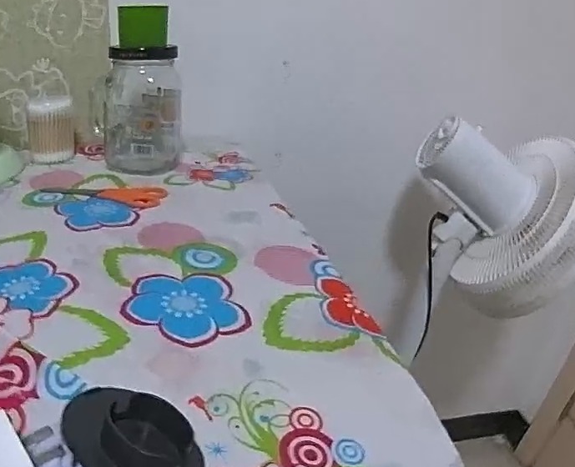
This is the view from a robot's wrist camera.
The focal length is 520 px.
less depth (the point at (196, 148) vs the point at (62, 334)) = The point at (62, 334)
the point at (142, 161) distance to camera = 53 centimeters
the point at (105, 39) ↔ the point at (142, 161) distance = 20 centimeters
